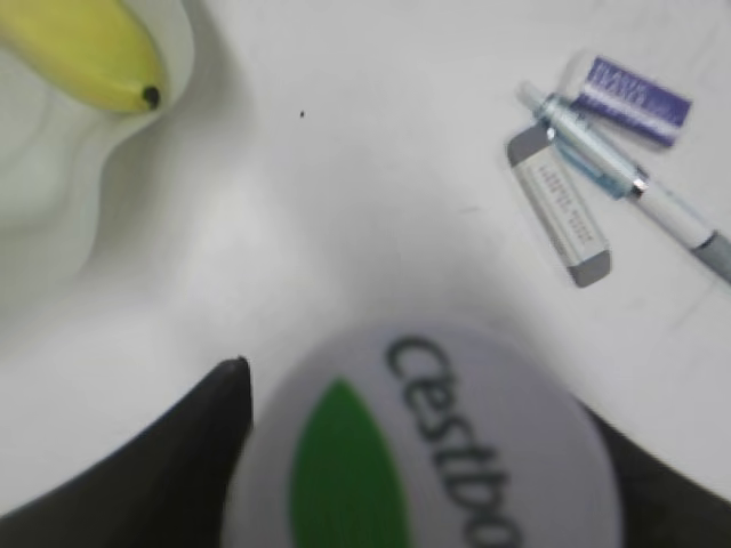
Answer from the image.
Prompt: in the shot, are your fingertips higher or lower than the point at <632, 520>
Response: Higher

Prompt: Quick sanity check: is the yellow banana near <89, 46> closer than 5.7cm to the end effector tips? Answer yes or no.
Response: No

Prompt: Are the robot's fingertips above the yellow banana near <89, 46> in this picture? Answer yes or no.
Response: No

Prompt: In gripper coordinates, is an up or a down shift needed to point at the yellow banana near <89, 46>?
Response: Up

